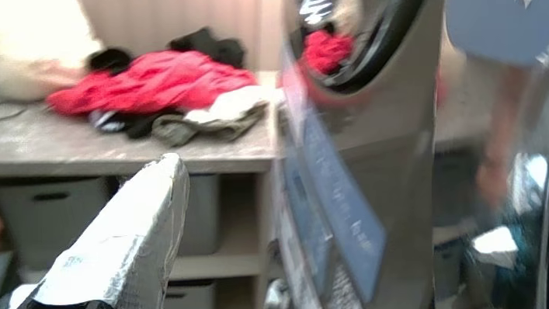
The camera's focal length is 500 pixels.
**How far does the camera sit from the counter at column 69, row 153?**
~1.33 meters.

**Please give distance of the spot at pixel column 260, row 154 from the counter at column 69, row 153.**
~0.47 meters.

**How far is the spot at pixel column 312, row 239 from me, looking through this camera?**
~0.62 meters.

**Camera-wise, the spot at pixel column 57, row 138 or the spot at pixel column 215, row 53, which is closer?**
The spot at pixel column 57, row 138.

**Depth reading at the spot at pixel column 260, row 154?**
~1.31 meters.

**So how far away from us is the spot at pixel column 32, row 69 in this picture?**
~1.52 meters.

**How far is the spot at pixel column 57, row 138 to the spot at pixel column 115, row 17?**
~0.58 meters.

